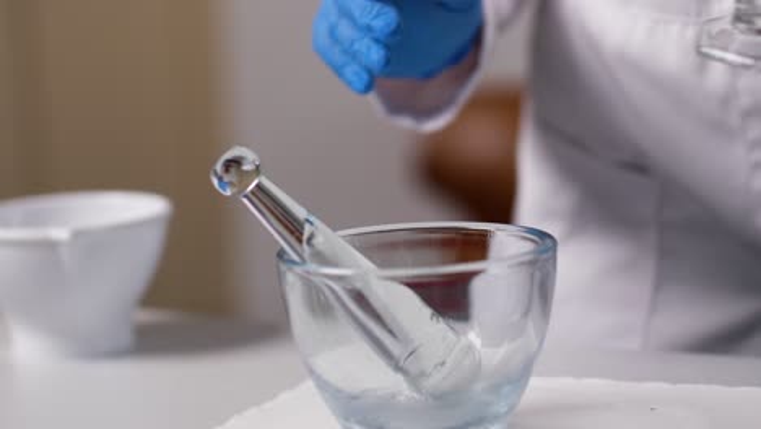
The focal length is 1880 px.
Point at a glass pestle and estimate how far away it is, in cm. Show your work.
Location: (352, 294)
Endpoints: (221, 158), (465, 385)
Size in pixels = √((465 - 221)² + (385 - 158)²) = 333 px
Real size ≈ 13.0 cm
Distance = focal length · real size / size in pixels = 1880 · 13.0 / 333 = 73.4 cm
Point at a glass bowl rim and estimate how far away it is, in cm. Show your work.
Location: (433, 270)
Endpoints: (280, 264), (556, 241)
Size in pixels = √((556 - 280)² + (264 - 241)²) = 277 px
Real size ≈ 10.8 cm
Distance = focal length · real size / size in pixels = 1880 · 10.8 / 277 = 73.3 cm
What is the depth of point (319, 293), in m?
0.72
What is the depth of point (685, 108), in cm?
96.1
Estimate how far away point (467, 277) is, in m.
0.70
